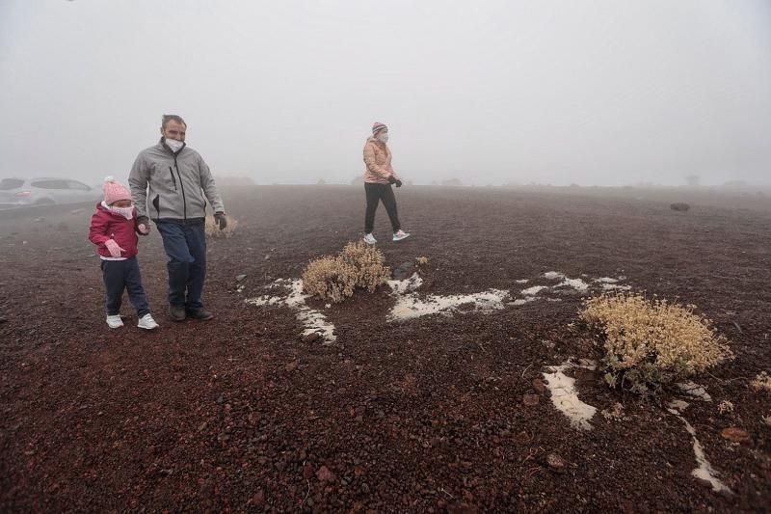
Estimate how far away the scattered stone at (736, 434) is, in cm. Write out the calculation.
Endpoints: (720, 432), (749, 437)
Actual span ≈ 20.3 cm
Span in the image = √((749 - 720)² + (437 - 432)²) = 29 px
Focal length ≈ 350 px
Depth = focal length × actual span / span in the image = 350 × 20.3 / 29 = 245.0 cm
